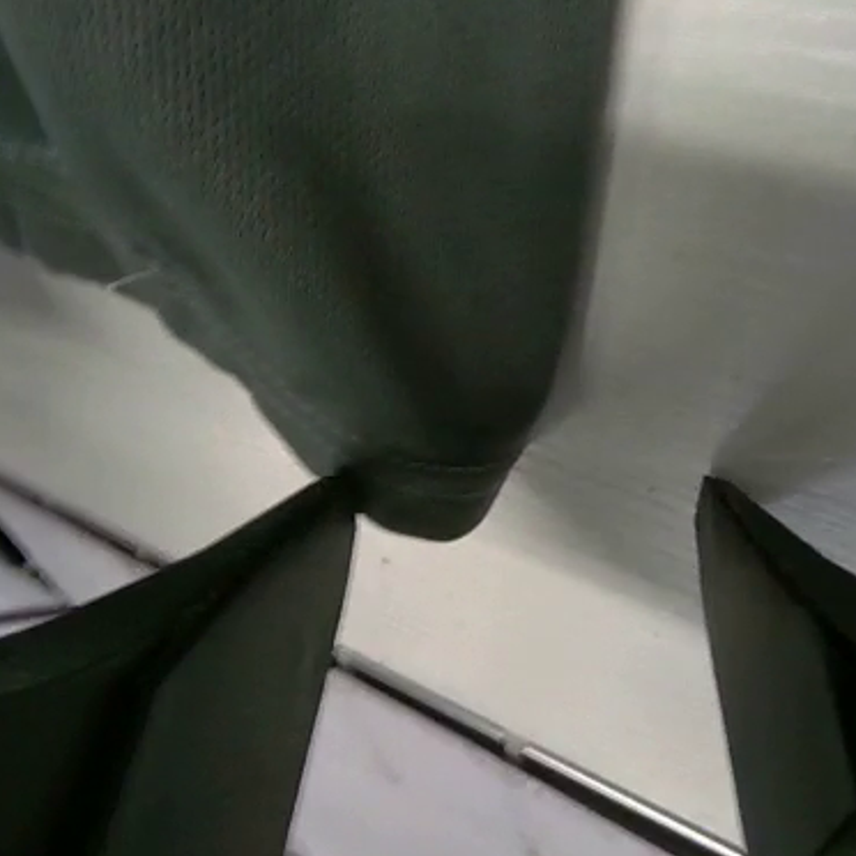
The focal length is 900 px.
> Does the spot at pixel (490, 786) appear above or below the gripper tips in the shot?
below
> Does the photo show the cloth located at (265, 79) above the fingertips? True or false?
true
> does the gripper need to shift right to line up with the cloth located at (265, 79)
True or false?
false
